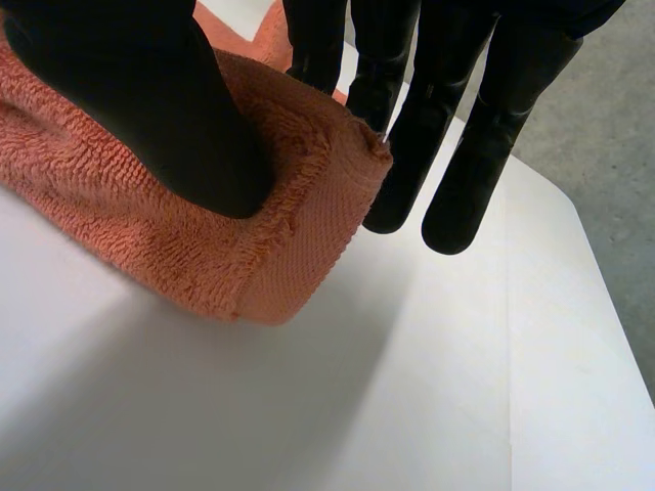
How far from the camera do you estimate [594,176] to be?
1.992ft

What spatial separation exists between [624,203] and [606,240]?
0.218 feet

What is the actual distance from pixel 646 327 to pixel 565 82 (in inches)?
17.18

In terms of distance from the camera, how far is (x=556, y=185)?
632 mm

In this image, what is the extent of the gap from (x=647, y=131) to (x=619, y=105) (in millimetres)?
53

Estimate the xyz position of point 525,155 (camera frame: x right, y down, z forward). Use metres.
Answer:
(0.316, -0.135, 0.629)

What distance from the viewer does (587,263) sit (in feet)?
1.416

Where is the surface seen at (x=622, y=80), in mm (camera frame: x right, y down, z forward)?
(406, -220, 542)

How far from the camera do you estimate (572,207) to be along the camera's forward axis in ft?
1.891

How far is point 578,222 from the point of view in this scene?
53.2 centimetres

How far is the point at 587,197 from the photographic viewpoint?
62.3cm

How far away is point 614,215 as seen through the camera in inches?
24.41

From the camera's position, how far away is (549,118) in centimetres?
59.4

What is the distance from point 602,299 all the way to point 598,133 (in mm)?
323

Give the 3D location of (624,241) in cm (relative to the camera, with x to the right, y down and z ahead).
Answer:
(47.6, 0.0, 63.1)

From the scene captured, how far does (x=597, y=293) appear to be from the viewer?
0.381m
